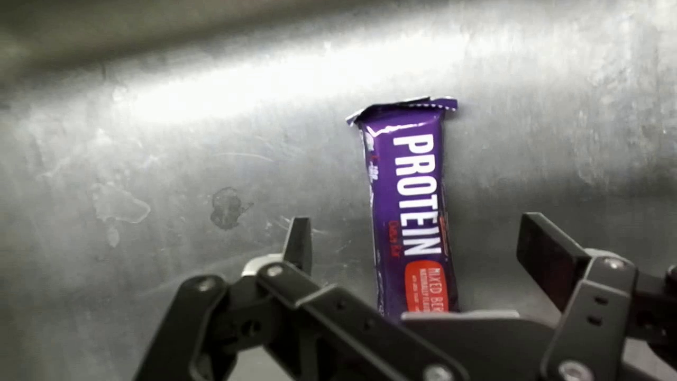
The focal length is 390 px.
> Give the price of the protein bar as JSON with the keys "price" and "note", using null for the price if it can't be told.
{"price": null, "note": "The price can't be told from the photo."}
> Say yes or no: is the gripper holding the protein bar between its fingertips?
No, it isn't.
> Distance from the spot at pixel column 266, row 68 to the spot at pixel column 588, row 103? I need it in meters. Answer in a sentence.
My estimate is 0.152 m.
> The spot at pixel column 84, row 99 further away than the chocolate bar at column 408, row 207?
Yes
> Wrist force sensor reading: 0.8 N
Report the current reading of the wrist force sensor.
The wrist force sensor reads 0.8 N.
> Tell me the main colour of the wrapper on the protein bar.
The protein bar's wrapper is mainly purple.
